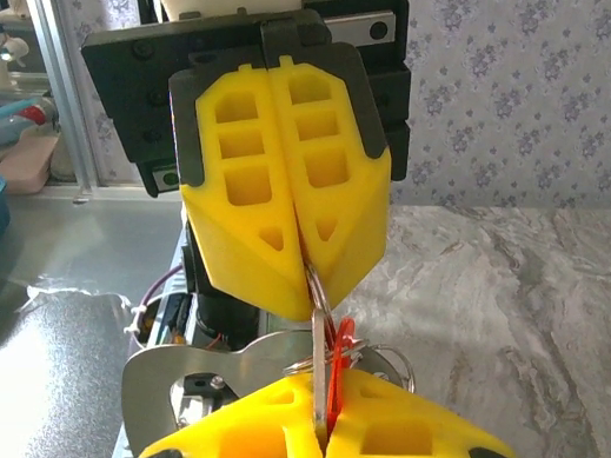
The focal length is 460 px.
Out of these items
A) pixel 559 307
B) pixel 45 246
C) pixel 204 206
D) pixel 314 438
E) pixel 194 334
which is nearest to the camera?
pixel 314 438

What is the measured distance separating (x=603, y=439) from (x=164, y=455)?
1.657ft

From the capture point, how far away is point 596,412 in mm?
452

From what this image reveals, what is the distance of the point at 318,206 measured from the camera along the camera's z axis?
103 mm

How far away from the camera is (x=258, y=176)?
4.29 inches

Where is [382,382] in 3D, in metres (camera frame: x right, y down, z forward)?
(0.015, 0.029, 0.087)

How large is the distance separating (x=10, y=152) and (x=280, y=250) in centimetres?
86.7

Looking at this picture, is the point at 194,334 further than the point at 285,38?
Yes

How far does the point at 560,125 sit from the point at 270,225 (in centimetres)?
79.0

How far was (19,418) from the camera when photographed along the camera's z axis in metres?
0.430

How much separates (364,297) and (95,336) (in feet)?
1.025

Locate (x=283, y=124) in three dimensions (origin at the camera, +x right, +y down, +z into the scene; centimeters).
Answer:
(-0.5, -2.6, 11.3)

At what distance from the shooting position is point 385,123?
0.168 metres

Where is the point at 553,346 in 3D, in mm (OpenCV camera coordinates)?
(287, 136, 520)

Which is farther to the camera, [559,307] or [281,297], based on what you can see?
[559,307]

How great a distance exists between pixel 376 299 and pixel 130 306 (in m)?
0.296

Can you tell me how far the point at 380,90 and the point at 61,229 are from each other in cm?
62.8

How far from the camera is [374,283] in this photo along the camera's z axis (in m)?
0.597

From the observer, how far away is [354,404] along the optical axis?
0.078 metres

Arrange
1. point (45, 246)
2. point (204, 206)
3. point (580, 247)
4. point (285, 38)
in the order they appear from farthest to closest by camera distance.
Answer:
point (580, 247)
point (45, 246)
point (285, 38)
point (204, 206)

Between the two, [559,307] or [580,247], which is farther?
[580,247]

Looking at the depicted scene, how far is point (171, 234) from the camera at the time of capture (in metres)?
0.669

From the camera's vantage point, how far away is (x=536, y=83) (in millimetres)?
699
